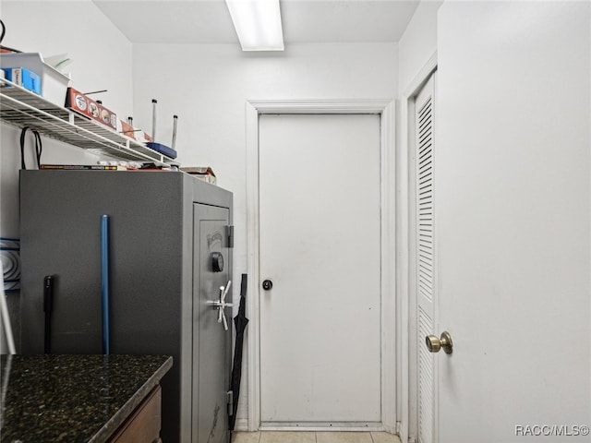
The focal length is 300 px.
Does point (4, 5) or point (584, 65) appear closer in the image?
point (584, 65)

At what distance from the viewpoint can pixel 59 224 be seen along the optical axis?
0.94 m

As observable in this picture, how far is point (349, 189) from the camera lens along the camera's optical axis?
189 cm

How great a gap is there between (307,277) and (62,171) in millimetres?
1344

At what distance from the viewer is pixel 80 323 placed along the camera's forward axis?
940mm

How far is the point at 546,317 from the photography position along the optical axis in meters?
0.50

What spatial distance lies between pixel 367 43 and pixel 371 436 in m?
2.35

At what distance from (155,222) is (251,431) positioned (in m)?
1.53

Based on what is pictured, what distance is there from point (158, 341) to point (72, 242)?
0.41m

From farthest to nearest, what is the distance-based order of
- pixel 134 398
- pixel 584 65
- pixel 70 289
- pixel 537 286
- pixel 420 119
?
pixel 420 119 → pixel 70 289 → pixel 134 398 → pixel 537 286 → pixel 584 65

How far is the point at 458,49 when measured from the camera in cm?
83

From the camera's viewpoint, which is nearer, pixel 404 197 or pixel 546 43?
pixel 546 43

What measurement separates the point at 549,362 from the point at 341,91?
1687 mm

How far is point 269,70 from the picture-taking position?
1.84 meters

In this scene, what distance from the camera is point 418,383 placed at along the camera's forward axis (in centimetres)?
170

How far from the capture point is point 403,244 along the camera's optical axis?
5.77ft

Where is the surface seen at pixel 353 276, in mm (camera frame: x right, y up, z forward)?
(360, -343, 1891)

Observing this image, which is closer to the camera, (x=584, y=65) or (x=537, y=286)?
(x=584, y=65)

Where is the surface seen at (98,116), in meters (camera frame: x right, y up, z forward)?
(-0.74, 0.39, 1.14)

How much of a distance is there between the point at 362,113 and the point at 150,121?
4.28 feet

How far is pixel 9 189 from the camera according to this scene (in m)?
1.03

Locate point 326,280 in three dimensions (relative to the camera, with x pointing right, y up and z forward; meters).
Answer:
(0.19, -0.37, 1.89)

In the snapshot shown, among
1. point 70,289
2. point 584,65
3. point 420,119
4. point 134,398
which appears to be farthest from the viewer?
point 420,119
